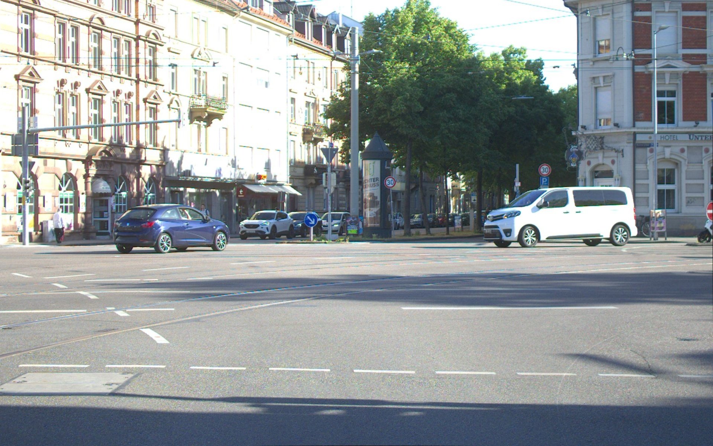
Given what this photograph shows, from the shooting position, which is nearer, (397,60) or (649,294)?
(649,294)

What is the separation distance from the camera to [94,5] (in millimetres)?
67390

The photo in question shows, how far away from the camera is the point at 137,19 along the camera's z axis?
72093 millimetres

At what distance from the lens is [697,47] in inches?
2261

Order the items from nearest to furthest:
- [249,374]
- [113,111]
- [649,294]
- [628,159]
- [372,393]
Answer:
[372,393] < [249,374] < [649,294] < [628,159] < [113,111]

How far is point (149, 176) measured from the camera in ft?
241

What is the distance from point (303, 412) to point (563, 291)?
11625 millimetres

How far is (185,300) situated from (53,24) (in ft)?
157

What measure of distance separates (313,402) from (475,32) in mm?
61579

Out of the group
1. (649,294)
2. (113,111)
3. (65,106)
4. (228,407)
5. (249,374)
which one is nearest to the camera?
(228,407)

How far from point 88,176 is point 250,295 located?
49.5m

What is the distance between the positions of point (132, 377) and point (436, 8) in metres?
61.5

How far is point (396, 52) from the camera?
222ft

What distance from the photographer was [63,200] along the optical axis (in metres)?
63.8

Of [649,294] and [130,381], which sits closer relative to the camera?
[130,381]

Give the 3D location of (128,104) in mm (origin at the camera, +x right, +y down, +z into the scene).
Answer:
(-12704, -6398, 71710)

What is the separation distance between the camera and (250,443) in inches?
309

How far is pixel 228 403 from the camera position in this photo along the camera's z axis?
920 centimetres

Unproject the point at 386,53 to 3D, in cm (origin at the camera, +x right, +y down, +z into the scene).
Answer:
(173, -896, 6960)

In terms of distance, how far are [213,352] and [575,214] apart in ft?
94.6

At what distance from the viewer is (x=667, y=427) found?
8656mm

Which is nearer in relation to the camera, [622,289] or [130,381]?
[130,381]

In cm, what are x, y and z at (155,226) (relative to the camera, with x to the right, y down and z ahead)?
(-553, 21, 3552)
